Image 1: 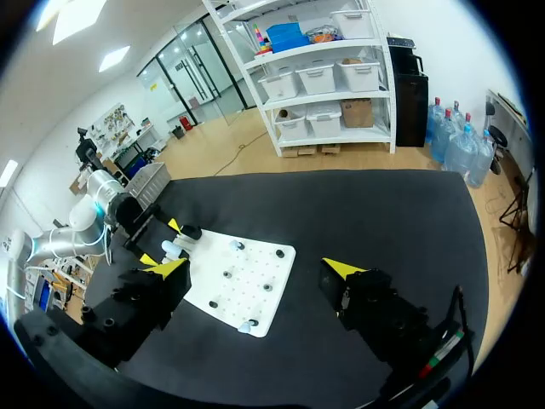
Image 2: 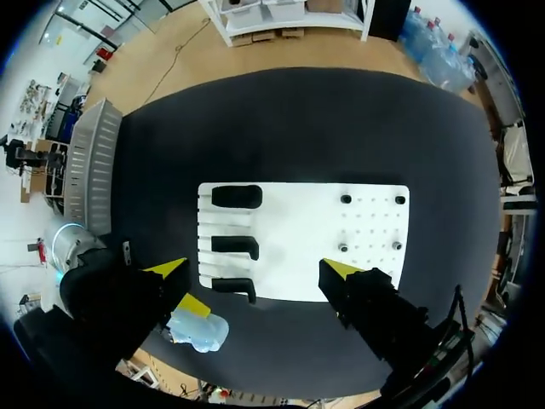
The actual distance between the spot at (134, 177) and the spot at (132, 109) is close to 175 cm.
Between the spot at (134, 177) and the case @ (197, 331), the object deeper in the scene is the spot at (134, 177).
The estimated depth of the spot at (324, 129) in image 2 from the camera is 22 cm.
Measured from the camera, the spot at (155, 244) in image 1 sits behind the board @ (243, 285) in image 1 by 16 cm.
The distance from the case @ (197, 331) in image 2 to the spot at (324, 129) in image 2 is 26 cm.
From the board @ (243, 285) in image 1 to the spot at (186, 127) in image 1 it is 452 cm.
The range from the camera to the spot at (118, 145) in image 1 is 295 cm.
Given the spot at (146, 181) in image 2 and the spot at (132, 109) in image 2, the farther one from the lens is the spot at (132, 109) in image 2.
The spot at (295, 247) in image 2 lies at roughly 22 cm from the camera.
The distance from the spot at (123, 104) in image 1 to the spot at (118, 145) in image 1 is 104 cm.
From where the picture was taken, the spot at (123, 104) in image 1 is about 287 cm away.
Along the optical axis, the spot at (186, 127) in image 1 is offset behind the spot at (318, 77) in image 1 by 287 cm.
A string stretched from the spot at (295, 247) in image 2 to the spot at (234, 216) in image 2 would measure 9 cm.
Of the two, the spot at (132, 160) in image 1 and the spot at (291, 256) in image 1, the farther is the spot at (132, 160) in image 1.
